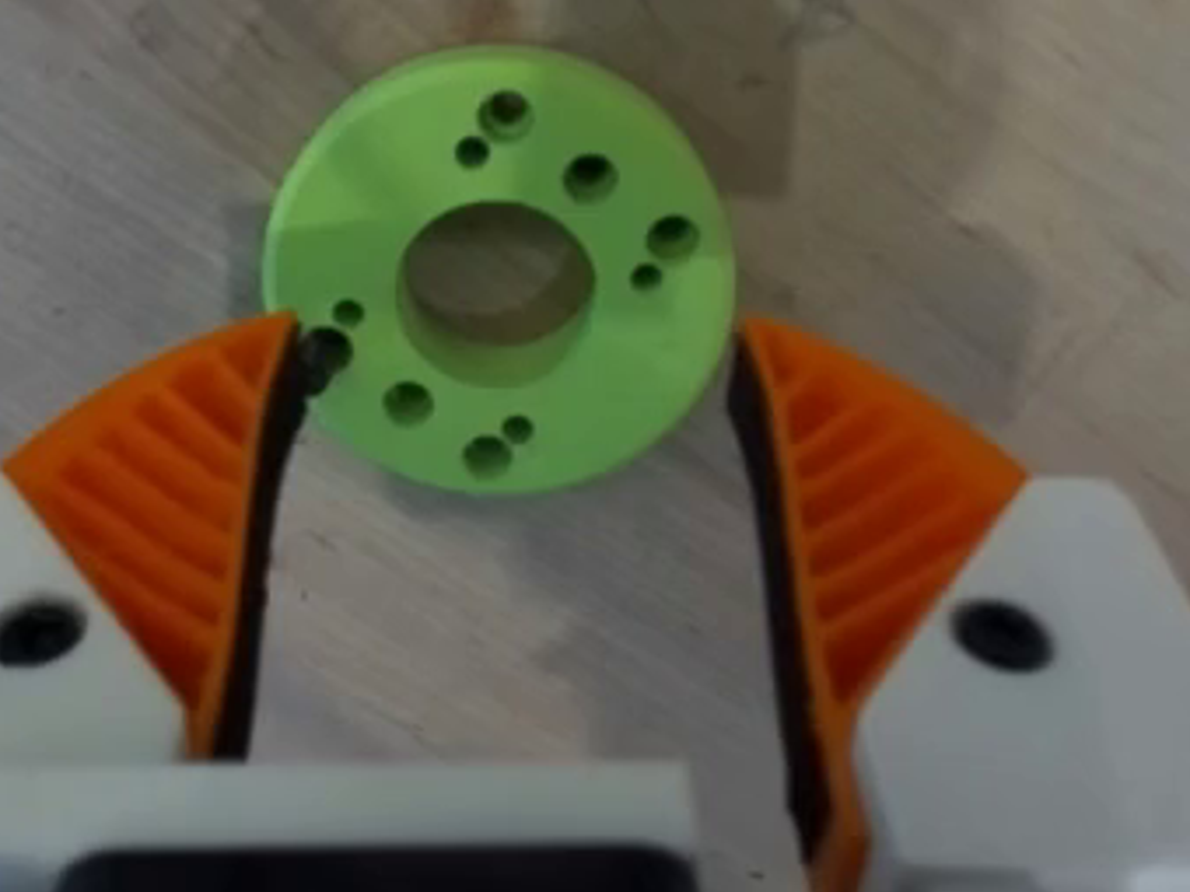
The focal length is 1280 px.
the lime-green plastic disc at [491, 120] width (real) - 7 centimetres
